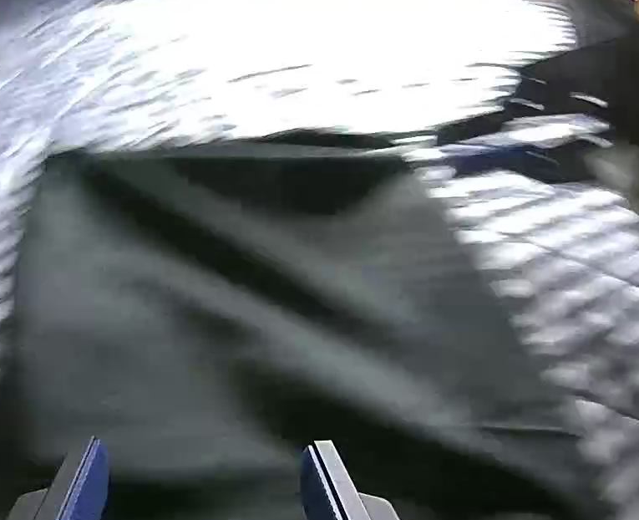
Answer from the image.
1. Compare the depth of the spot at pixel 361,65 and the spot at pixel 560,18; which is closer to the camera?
The spot at pixel 361,65.
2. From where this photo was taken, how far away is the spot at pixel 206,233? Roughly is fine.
Around 249 millimetres.
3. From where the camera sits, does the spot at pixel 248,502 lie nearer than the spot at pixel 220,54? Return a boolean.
True
